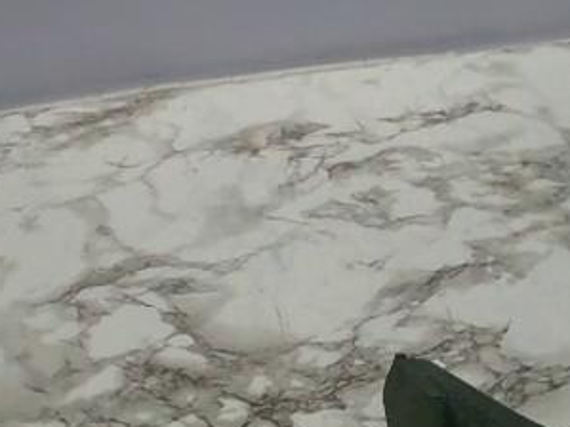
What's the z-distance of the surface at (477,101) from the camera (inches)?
25.4

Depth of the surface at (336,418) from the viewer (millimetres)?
446

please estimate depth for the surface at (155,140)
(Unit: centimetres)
61.9

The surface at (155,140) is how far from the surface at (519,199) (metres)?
0.287

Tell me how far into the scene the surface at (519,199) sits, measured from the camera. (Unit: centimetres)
56.8

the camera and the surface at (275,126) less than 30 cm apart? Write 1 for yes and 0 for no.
0

